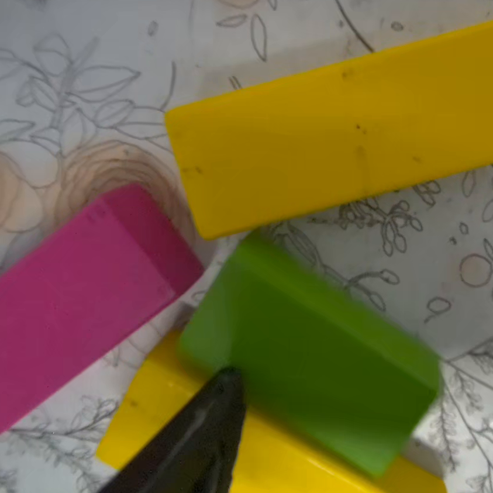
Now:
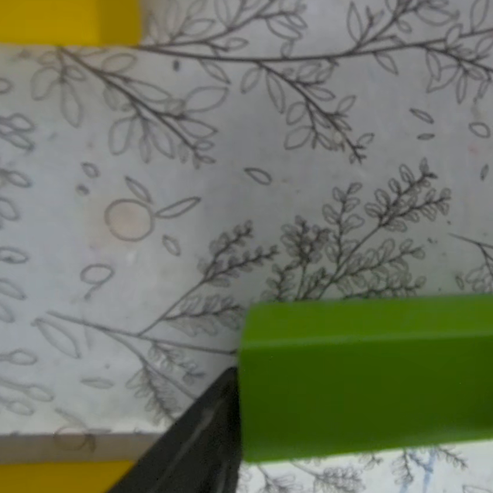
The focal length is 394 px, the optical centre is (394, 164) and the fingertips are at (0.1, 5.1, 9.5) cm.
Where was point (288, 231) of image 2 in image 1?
out of view
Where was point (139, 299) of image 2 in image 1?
[459, 333]
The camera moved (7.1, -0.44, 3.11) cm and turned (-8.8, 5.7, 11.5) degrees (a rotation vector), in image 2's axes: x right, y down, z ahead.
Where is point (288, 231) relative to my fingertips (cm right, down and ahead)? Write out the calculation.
Same point in image 1: out of view, so can't triangulate
Depth ≈ 9.0 cm
Right of the camera = (x − centre x) × depth / focal length = (288 − 394) × 9.0 / 394 = -2.4 cm
Down from the camera = (y − centre y) × depth / focal length = (231 − 164) × 9.0 / 394 = 1.5 cm
Offset = (right, down, depth) − fingertips = (-2.4, 1.5, 9.0) − (0.1, 5.1, 9.5) = (-2.5, -3.6, -0.5) cm
Between the fingers? no
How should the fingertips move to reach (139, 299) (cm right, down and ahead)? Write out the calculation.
Same point in image 1: (459, 333)
Lens distortion: small
Without the rotation = (459, 333) rotated by (8.8, -5.7, -11.5) degrees = (442, 253)
Shift in x = 442 − 139 = 303 px
Pixels from centre = 442 − 394 = 48 px
Depth = (focal length × move right − pixels from centre × move ahead) / shift = (394 × 7.1 − 48 × 3.11) / 303 = (2797.4 − 149.28) / 303 = 2648.12 / 303 = 8.7 cm
Right of the camera ≈ -5.7 cm
Down from the camera ≈ 2.8 cm
Offset = (right, down, depth) − fingertips = (-5.7, 2.8, 8.7) − (0.1, 5.1, 9.5) = (-5.8, -2.3, -0.8) cm
Between the fingers? no
